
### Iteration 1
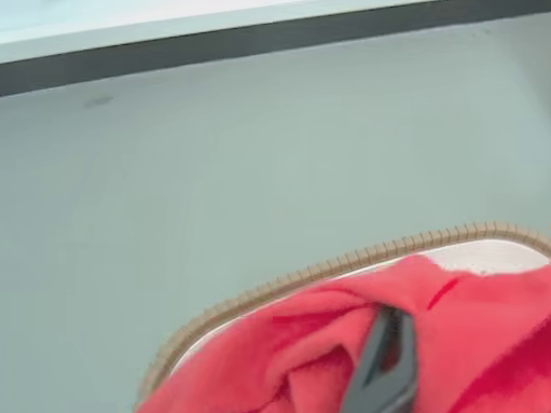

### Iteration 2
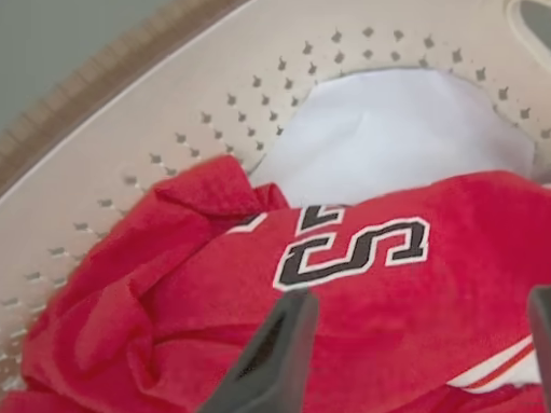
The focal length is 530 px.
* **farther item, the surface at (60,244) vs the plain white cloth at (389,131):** plain white cloth at (389,131)
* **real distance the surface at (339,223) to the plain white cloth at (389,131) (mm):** 62
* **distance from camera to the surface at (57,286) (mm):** 241
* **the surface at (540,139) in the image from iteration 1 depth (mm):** 572
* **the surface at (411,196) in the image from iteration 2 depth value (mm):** 235
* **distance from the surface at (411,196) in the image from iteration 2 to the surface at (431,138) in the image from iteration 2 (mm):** 41
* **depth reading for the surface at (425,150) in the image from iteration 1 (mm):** 575
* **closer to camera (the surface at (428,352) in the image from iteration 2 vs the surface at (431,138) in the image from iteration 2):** surface at (428,352) in the image from iteration 2
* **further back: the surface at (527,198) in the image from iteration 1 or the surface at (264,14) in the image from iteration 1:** surface at (264,14) in the image from iteration 1
